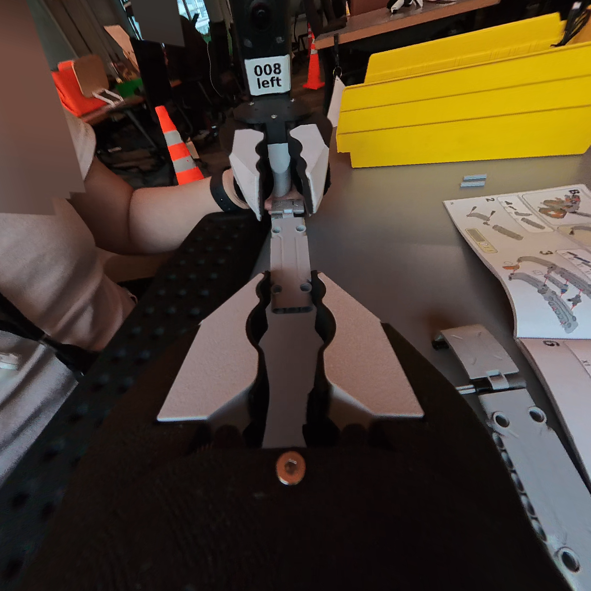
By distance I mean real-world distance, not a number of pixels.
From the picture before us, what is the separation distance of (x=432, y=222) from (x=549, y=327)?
5.61 inches

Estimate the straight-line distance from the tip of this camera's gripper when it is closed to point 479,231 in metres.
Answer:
0.193

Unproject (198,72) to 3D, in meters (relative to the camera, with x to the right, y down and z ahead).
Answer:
(-0.998, -2.303, 2.557)

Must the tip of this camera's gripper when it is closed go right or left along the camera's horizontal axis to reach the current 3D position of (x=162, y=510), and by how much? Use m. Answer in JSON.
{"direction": "left", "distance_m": 0.022}

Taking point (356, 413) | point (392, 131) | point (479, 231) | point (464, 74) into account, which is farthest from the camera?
point (392, 131)

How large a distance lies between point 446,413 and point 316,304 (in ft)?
0.254

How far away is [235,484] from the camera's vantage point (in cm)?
4.8

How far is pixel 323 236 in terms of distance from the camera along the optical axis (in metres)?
0.282

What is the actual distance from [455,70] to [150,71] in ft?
7.981

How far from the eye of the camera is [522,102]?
10.19 inches

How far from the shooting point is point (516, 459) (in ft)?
0.365

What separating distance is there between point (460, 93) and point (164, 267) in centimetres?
37.0

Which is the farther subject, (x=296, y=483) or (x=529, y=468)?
(x=529, y=468)

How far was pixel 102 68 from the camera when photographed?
2122mm

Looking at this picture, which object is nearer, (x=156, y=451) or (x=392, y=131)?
(x=156, y=451)

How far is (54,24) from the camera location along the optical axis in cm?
379.3

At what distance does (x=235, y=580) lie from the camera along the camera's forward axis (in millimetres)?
38

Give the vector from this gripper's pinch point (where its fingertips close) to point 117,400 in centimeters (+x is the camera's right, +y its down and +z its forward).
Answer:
(-11.9, 8.4, 1.5)

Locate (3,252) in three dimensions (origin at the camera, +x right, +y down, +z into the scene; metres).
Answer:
(-0.224, -0.033, 0.190)

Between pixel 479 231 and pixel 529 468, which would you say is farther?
pixel 479 231

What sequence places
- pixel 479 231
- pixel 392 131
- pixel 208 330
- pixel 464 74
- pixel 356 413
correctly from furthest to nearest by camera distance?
pixel 392 131 > pixel 464 74 > pixel 479 231 > pixel 208 330 > pixel 356 413

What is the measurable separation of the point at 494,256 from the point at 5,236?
38.2 cm

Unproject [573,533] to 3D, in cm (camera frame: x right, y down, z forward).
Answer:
(11.0, 9.4, 9.8)

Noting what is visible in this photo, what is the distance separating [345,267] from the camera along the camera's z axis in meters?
0.241

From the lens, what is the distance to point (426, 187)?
30.5cm

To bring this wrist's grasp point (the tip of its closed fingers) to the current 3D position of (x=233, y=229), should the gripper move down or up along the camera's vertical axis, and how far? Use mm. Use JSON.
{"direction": "up", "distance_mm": 64}

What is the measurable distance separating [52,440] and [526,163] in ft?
1.686
